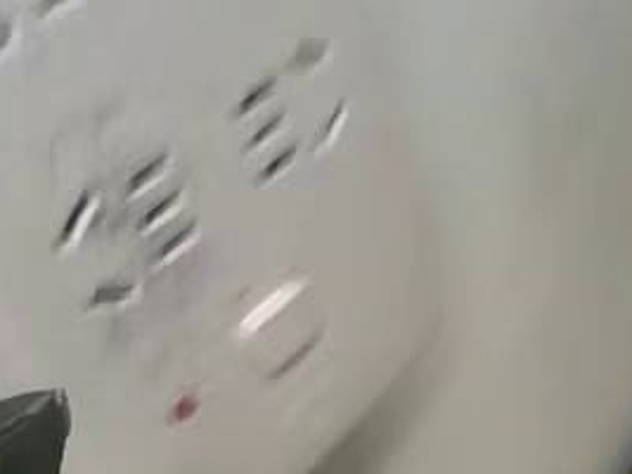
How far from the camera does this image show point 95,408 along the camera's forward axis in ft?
0.47

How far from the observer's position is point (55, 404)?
0.10 metres

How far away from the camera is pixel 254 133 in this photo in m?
0.15

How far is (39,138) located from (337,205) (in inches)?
2.26

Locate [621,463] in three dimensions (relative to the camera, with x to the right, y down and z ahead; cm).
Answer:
(11.9, 8.8, 35.5)

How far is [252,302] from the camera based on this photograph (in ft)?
0.50

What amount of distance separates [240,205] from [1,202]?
0.121 ft

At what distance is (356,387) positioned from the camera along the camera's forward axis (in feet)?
0.58

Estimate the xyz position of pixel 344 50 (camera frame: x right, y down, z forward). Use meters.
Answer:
(0.005, -0.031, 0.161)

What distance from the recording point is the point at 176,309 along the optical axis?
0.468 feet

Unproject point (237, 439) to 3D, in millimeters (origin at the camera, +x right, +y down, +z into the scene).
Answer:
(-14, 35, 159)

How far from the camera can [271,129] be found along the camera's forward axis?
15.0 cm

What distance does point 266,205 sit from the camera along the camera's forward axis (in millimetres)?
151

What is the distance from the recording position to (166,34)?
0.434 feet

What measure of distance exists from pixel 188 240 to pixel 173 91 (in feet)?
0.07
